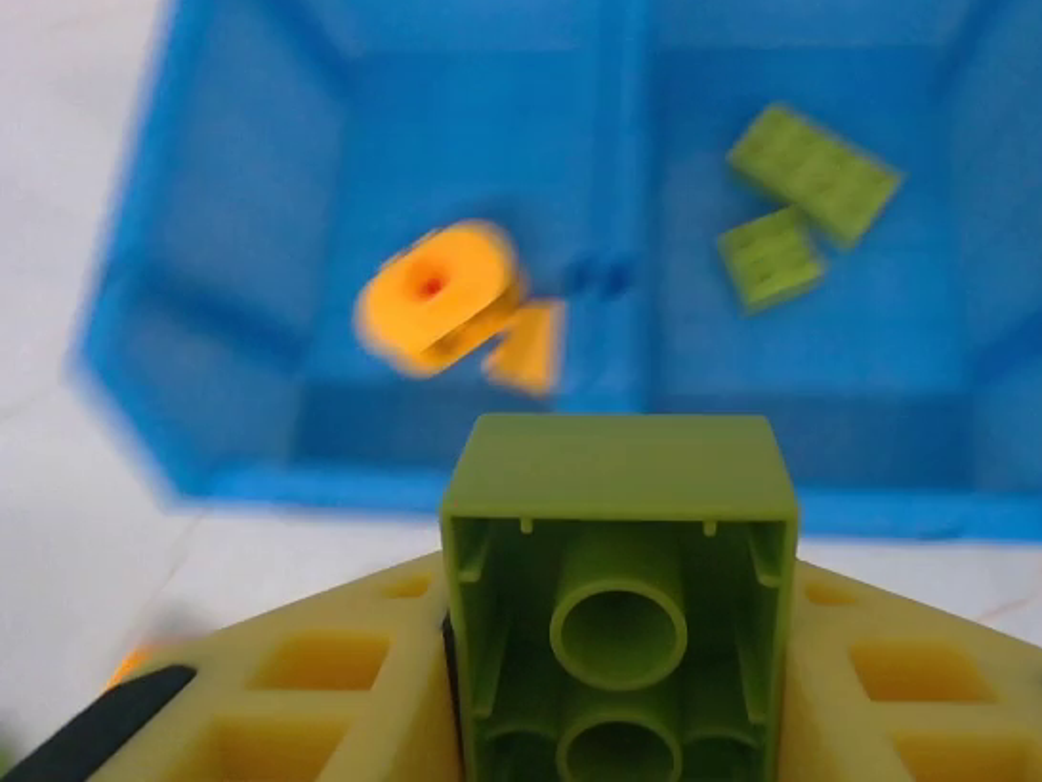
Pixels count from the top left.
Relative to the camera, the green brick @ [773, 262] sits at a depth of 303 mm.
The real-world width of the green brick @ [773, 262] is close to 35 mm.
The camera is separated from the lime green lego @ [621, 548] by 73 mm.
